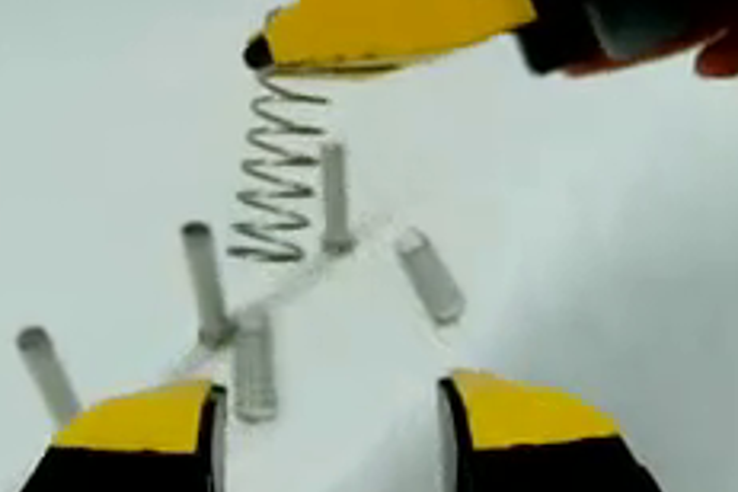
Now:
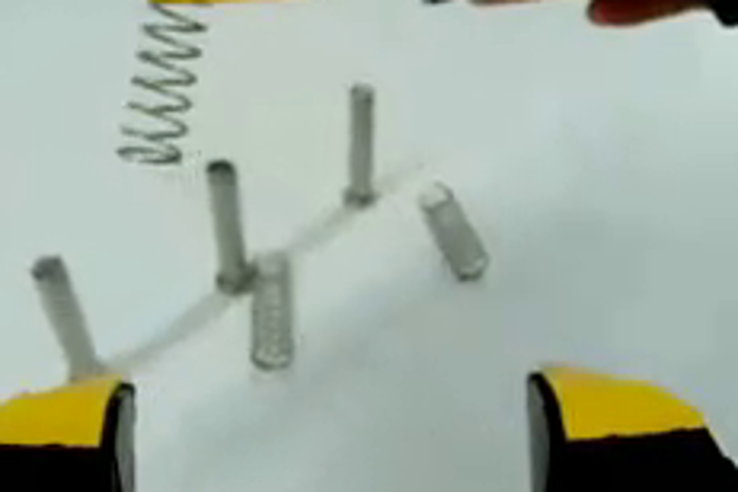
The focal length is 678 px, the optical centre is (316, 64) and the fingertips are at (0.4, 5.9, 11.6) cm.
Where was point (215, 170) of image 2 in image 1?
[190, 232]
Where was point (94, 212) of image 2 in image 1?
[80, 269]
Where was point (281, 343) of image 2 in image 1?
[264, 396]
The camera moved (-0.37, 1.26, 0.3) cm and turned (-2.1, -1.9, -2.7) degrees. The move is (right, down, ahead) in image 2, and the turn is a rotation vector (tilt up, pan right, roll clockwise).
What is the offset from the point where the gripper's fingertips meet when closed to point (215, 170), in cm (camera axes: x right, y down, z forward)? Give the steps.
In image 1: (190, 232)
Lens distortion: too large to triangulate
Depth by eye ≈ 24.1 cm
Right of the camera = (x - centre x) × depth / focal length = (215 - 316) × 24.1 / 678 = -3.6 cm
Down from the camera = (y - centre y) × depth / focal length = (170 - 64) × 24.1 / 678 = 3.8 cm
Offset = (right, down, depth) - fingertips = (-3.6, 3.8, 24.1) - (0.4, 5.9, 11.6) = (-4.0, -2.1, 12.5) cm
Between the fingers? no
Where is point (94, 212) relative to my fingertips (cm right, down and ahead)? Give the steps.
In image 1: (80, 269)
Lens distortion: too large to triangulate
Depth by eye ≈ 30.9 cm
Right of the camera ≈ -10.7 cm
Down from the camera ≈ 7.1 cm
Offset = (right, down, depth) - fingertips = (-10.7, 7.1, 30.9) - (0.4, 5.9, 11.6) = (-11.1, 1.2, 19.3) cm
Between the fingers? no
